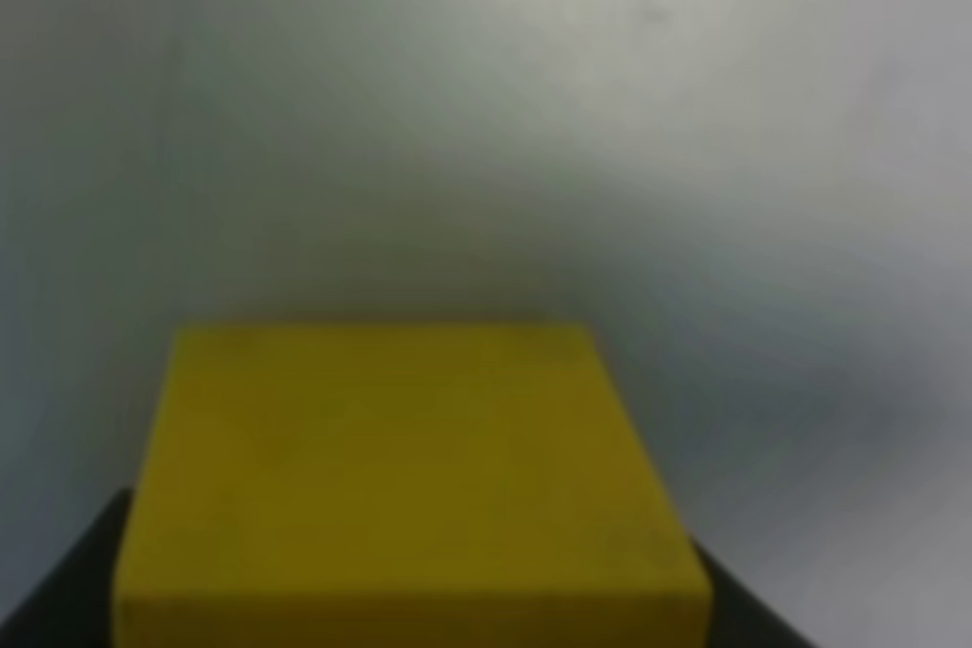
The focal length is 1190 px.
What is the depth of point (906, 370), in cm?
12.6
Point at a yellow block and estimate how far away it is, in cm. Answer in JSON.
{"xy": [403, 507], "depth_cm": 9.0}
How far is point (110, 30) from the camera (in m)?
0.110
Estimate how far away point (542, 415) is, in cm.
10.5
